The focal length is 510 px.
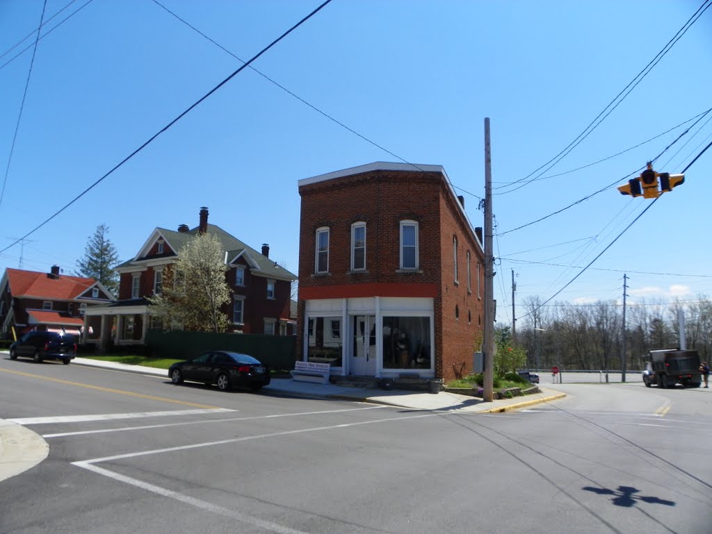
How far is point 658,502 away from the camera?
618cm

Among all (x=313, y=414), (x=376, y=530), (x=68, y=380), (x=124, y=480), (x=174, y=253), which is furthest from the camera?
(x=174, y=253)

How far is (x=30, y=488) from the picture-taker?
20.6ft

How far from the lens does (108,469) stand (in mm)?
7207

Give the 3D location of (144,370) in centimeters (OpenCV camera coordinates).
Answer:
(-1118, 549, 2709)

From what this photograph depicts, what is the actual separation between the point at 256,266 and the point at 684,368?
32.5 metres

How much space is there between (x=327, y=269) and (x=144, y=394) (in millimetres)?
9569

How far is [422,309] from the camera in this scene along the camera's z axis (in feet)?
70.9

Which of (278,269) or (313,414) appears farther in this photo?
(278,269)

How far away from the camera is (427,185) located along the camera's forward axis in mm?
22312

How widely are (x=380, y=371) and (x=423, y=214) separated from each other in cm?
694

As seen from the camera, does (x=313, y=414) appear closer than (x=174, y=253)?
Yes

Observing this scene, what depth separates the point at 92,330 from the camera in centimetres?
4547

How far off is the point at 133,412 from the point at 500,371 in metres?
17.0

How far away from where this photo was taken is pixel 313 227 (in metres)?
24.1

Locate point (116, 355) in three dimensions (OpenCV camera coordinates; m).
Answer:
(-16.81, 6.24, 35.88)

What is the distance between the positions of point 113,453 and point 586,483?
23.4 feet

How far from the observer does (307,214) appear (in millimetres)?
24469

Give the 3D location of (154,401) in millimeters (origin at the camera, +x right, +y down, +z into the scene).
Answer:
(-5988, 3992, 15211)

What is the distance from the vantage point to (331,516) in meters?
5.38

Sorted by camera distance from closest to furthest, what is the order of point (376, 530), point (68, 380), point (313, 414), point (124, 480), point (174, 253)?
point (376, 530), point (124, 480), point (313, 414), point (68, 380), point (174, 253)

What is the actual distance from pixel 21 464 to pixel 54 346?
25.8 meters

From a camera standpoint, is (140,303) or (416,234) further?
(140,303)
